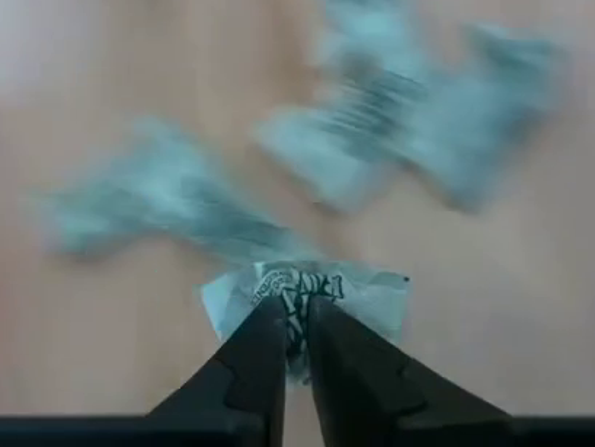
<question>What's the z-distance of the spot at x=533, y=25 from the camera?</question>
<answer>I'd say 15.3cm.</answer>
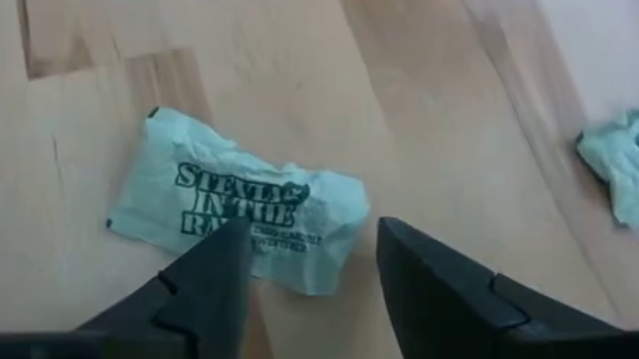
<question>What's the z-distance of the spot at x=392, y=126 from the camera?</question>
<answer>I'd say 12.3cm.</answer>
